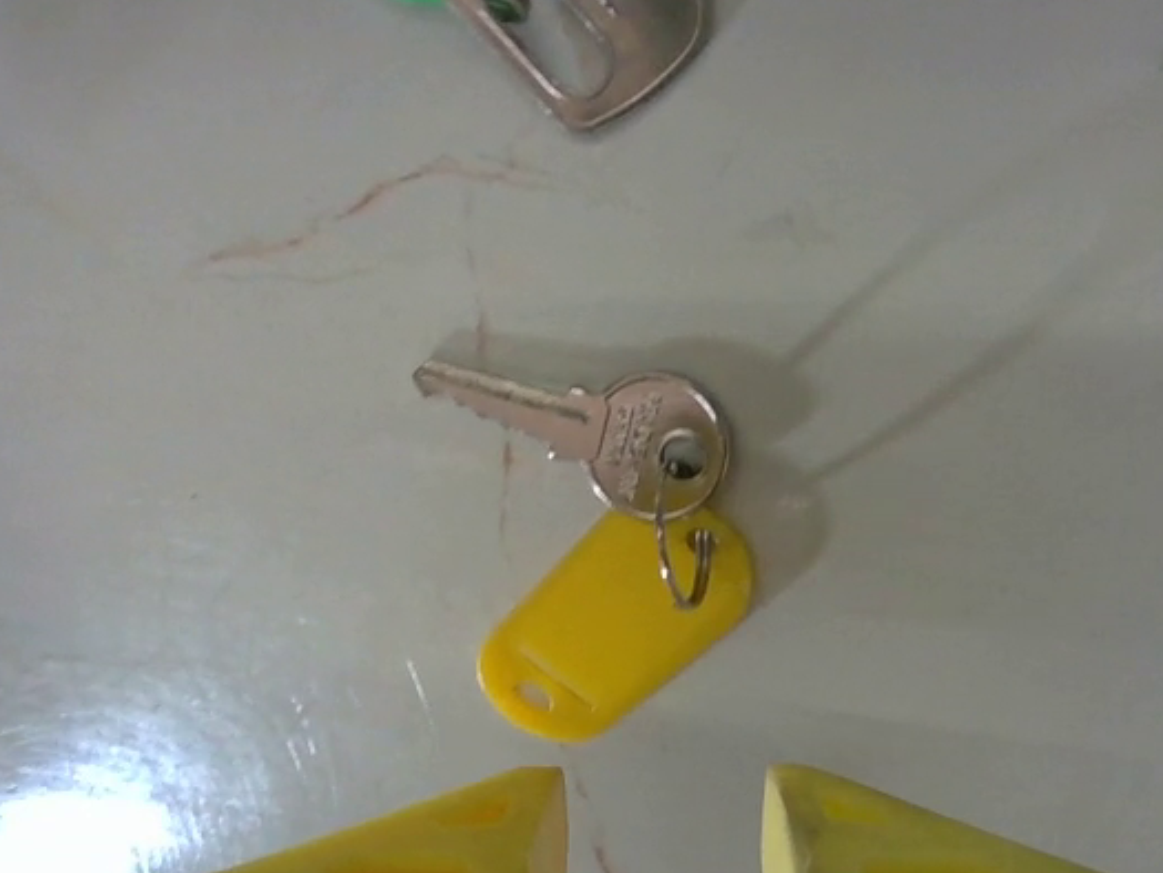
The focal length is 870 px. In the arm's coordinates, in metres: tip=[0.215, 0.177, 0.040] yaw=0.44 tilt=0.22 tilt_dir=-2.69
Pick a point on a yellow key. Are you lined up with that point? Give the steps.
Yellow key: pixel (597, 637)
Going straight down, the gripper lands at: (707, 664)
Error right in the image ≈ -0.014 m
Error up in the image ≈ 0.002 m
Image right, in the arm's axes = (cos(yaw), sin(yaw)) = (cos(0.44), sin(0.44)) = (0.905, 0.426)
Image up, in the arm's axes = (-sin(yaw), cos(yaw)) = (-0.426, 0.905)
Move = error right × image right + error up × image up = -0.014 × (0.905, 0.426) + 0.002 × (-0.426, 0.905) = (-0.014, -0.004) m
New position = tip + move = (0.215, 0.177) + (-0.014, -0.004) = (0.201, 0.173) m
Distance to move = √((-0.014)² + (-0.004)²) = 0.015 m
Lined up (within 0.02 m)? 0.015 < 0.02, so yes
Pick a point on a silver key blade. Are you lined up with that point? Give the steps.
Silver key blade: pixel (572, 422)
Going straight down, the gripper lands at: (707, 664)
Error right in the image ≈ -0.017 m
Error up in the image ≈ 0.034 m
Image right, in the arm's axes = (cos(yaw), sin(yaw)) = (cos(0.44), sin(0.44)) = (0.905, 0.426)
Image up, in the arm's axes = (-sin(yaw), cos(yaw)) = (-0.426, 0.905)
Move = error right × image right + error up × image up = -0.017 × (0.905, 0.426) + 0.034 × (-0.426, 0.905) = (-0.030, 0.024) m
New position = tip + move = (0.215, 0.177) + (-0.030, 0.024) = (0.185, 0.201) m
Distance to move = √((-0.030)² + 0.024²) = 0.038 m
Lined up (within 0.02 m)? 0.038 ≥ 0.02, so no
